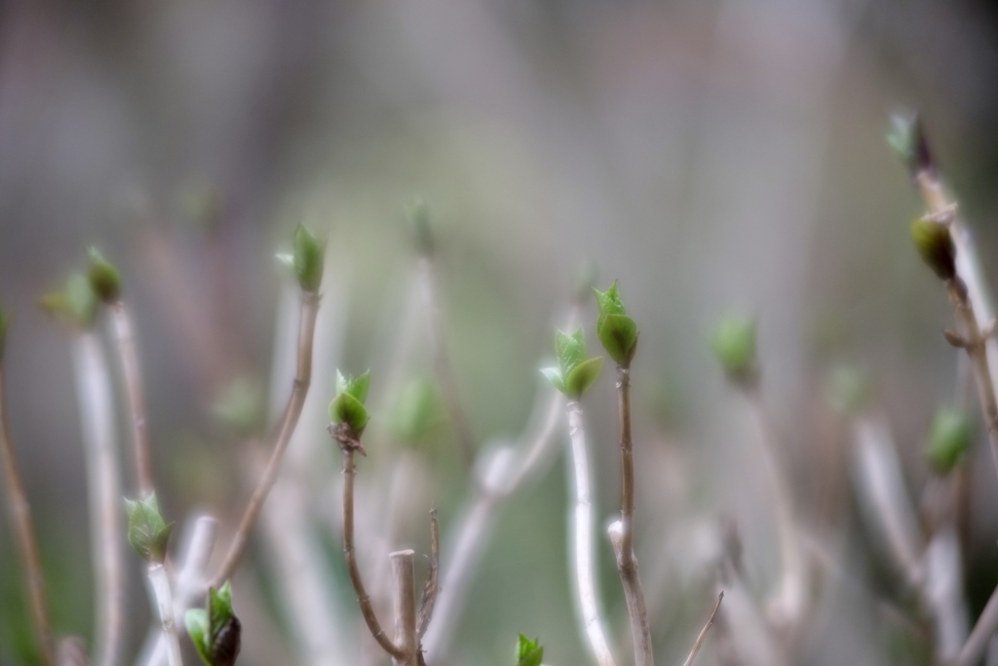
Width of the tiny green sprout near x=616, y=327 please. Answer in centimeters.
About 0.6 cm across.
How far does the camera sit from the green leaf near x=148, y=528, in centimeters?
It's about 15.3 cm away.
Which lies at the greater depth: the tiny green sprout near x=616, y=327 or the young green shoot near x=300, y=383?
I'd go with the young green shoot.
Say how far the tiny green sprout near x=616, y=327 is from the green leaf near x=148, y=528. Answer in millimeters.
About 76 mm, straight-line.
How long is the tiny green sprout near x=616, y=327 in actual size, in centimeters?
It's about 1.1 cm long.
